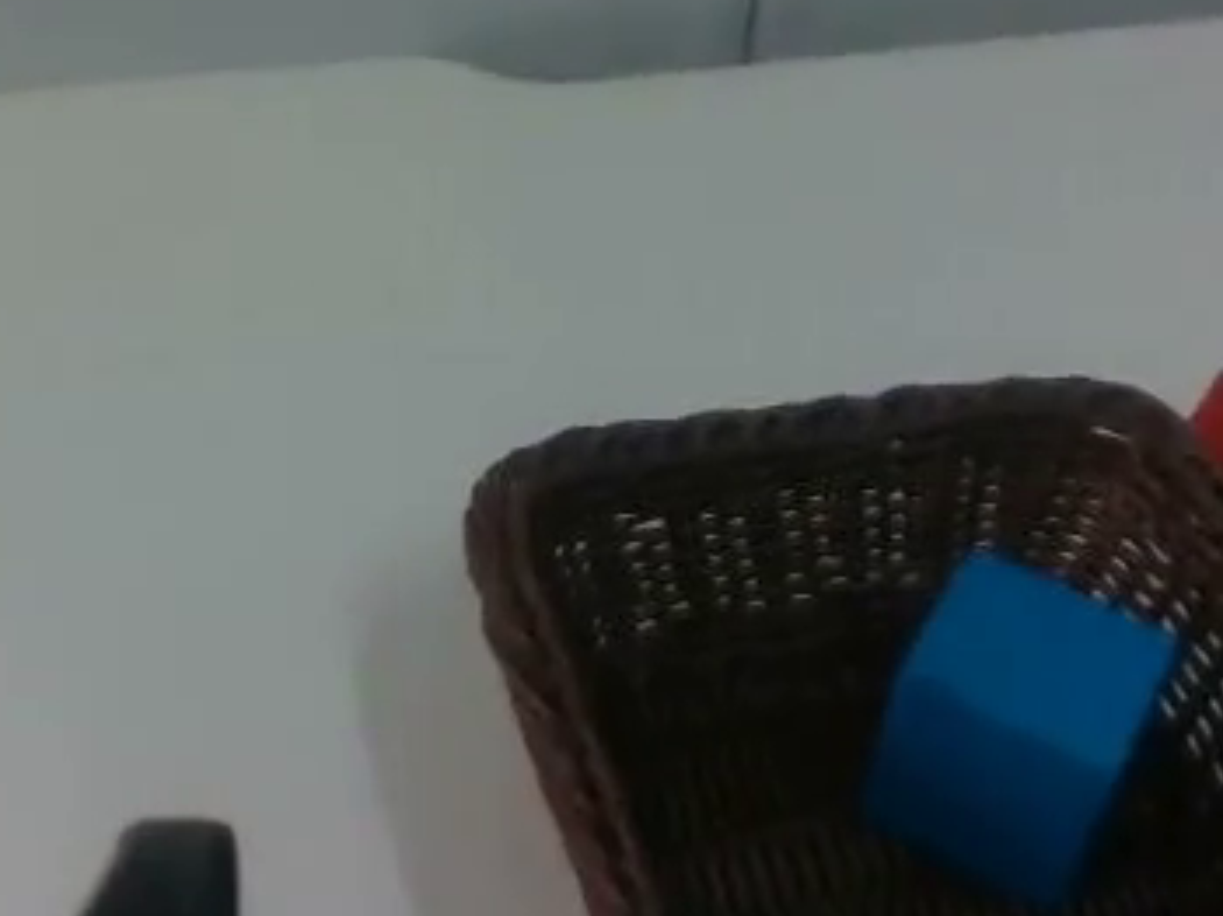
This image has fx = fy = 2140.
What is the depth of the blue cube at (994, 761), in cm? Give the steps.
Physical size ≈ 7.1 cm
Edges: (948, 864), (1074, 587)
Apparent size = √((1074 − 948)² + (864 − 587)²) = 304 px
Depth = focal length × physical size ÷ apparent size = 2140 × 7.1 ÷ 304 = 50.0 cm
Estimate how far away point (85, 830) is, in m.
0.526
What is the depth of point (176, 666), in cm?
56.7
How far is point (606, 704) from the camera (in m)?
0.546
